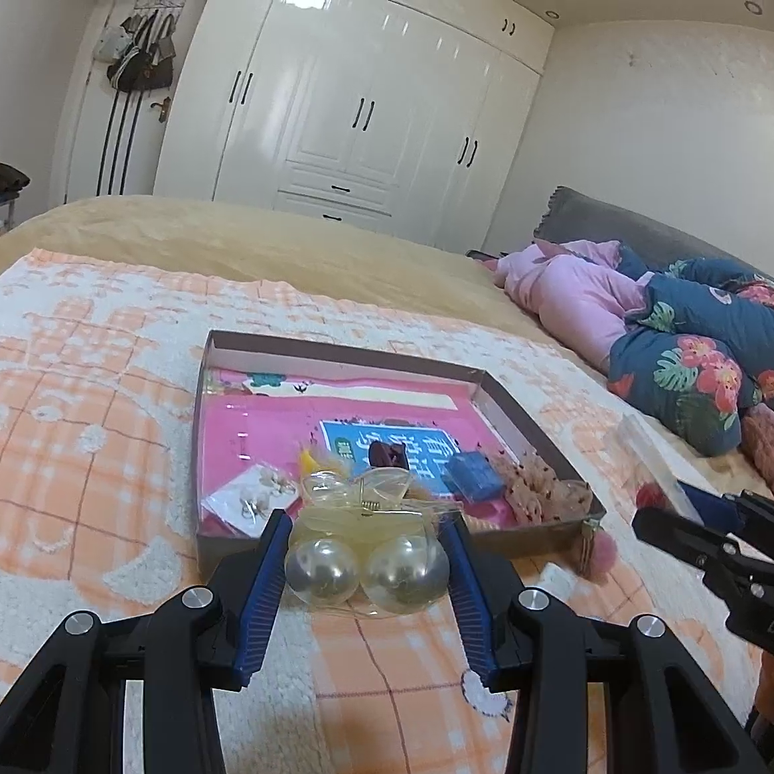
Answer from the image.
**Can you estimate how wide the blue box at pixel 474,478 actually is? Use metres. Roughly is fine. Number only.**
0.04

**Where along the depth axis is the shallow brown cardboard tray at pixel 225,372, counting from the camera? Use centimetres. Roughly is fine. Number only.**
36

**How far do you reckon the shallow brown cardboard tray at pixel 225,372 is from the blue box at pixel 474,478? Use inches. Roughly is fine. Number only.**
9

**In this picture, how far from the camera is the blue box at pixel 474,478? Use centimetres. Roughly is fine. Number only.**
30

